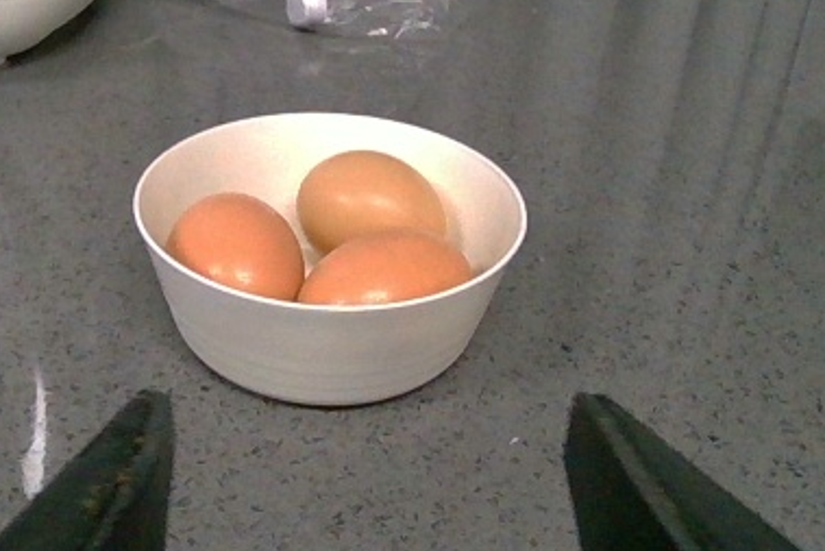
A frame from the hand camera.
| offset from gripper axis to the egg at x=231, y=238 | Left by 2.4 cm / down by 6.3 cm. |
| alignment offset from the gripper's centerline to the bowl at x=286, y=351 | Left by 0.8 cm / down by 7.7 cm. |
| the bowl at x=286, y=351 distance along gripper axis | 10.8 cm. |
